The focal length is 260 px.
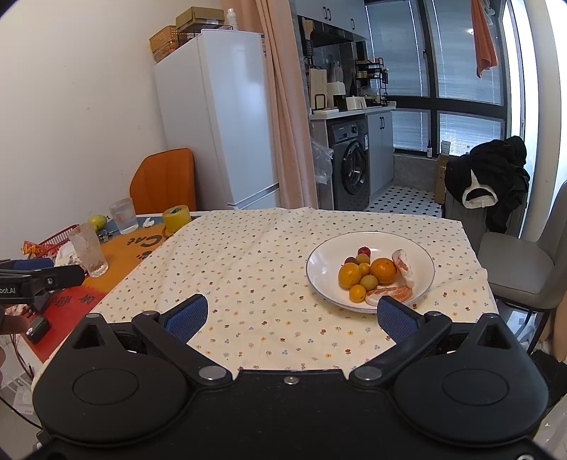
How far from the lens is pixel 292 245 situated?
0.56 m

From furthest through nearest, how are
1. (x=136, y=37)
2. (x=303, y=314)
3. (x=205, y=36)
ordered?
1. (x=136, y=37)
2. (x=205, y=36)
3. (x=303, y=314)

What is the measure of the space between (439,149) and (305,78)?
1.73 metres

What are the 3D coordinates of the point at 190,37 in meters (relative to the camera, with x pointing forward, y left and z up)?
(0.996, 0.510, 0.997)

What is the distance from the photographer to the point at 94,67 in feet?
2.96

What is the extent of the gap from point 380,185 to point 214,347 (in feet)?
8.27

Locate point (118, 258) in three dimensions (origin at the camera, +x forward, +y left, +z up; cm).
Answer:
(60.7, 47.0, -6.6)

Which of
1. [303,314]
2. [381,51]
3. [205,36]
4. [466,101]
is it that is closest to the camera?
[303,314]

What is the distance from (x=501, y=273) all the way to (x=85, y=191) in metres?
1.96

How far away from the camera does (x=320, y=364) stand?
29.7 centimetres

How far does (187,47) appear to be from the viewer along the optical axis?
3.080 feet

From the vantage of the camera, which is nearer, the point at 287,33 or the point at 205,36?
the point at 205,36

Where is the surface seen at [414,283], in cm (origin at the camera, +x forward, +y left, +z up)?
(37.8, -19.3, -7.8)

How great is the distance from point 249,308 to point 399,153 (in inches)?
110.15

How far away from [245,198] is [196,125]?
0.44m

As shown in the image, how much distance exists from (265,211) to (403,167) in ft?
7.97

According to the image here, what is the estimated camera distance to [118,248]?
25.93 inches

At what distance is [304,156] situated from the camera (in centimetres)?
145.1

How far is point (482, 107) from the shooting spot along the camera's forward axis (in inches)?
73.29

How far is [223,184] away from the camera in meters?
1.20

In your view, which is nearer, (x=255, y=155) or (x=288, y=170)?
(x=255, y=155)

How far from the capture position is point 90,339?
0.07 metres

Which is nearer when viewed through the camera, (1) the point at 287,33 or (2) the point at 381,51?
(1) the point at 287,33
